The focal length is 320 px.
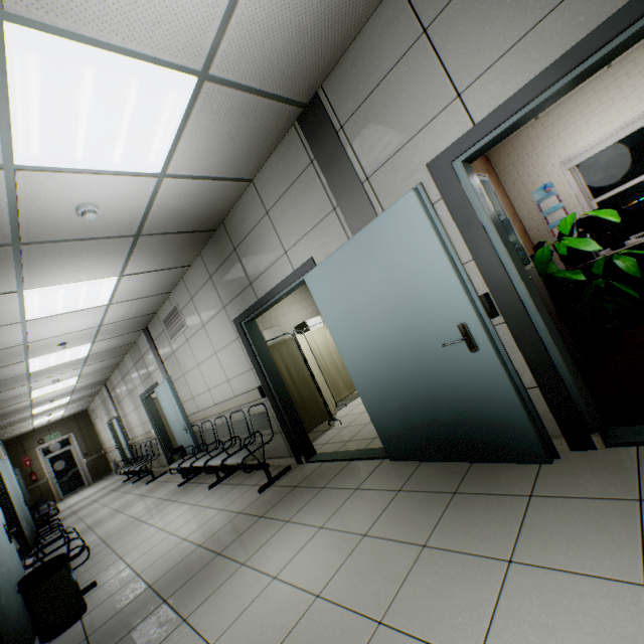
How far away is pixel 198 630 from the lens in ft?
6.95

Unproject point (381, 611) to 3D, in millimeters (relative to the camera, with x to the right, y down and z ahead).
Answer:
(305, 1473, 1640)

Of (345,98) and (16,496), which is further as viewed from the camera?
(16,496)

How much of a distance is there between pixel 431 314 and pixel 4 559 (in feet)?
14.4

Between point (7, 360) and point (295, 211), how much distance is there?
556 cm

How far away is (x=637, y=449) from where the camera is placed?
1.91m

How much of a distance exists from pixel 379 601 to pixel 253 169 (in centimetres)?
361

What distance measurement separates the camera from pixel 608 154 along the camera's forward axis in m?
5.32

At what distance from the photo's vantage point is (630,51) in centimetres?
471

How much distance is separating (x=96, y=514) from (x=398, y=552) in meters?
8.46

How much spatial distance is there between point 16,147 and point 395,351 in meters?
2.96

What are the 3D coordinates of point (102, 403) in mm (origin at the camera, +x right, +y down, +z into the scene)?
(-8653, 3188, 12672)

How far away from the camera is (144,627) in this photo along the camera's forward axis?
242cm

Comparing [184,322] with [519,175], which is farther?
[519,175]

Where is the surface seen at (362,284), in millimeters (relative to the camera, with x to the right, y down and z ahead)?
(349, -323, 2754)

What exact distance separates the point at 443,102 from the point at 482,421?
2209 mm

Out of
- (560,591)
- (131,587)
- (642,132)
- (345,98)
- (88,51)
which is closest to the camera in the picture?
(560,591)

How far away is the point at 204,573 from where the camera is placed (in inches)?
109

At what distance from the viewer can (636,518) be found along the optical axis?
1501mm

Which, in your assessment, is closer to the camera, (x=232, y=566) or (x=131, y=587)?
(x=232, y=566)

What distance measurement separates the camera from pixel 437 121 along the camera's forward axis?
218 centimetres

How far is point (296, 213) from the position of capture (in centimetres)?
325

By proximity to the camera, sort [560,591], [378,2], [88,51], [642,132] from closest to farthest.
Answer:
1. [560,591]
2. [88,51]
3. [378,2]
4. [642,132]
